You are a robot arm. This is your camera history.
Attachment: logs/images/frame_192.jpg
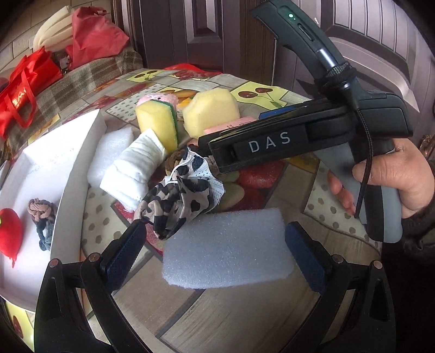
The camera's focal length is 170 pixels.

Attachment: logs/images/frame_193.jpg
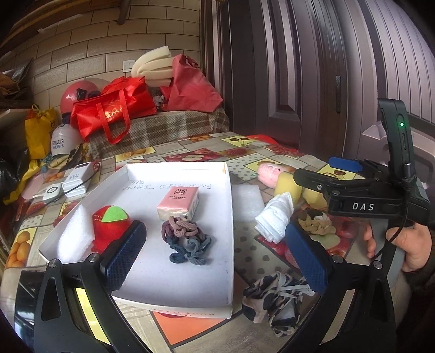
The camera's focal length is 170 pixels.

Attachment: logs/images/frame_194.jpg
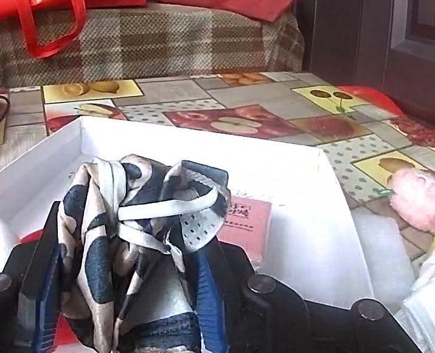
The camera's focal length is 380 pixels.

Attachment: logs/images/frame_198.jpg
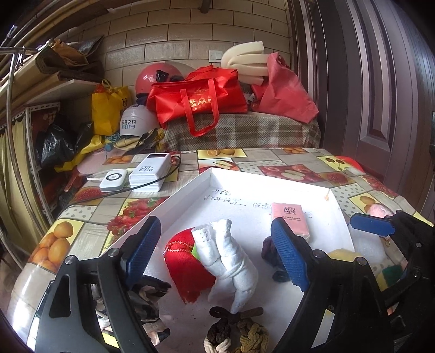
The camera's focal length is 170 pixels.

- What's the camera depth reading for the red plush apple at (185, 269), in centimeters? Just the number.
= 12.6
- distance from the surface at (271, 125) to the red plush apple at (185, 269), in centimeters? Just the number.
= 68.7
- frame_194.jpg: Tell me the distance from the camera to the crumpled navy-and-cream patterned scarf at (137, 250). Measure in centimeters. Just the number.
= 9.2
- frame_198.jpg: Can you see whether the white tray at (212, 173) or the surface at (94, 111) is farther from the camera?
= surface at (94, 111)
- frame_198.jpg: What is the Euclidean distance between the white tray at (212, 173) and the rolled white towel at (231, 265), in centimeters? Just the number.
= 23.6
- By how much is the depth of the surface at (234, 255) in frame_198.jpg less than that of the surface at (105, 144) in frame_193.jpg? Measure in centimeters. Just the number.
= 51.8
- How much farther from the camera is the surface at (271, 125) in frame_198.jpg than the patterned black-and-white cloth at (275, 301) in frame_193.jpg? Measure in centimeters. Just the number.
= 57.0
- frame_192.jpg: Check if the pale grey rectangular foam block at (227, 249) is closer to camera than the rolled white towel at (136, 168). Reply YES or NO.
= YES
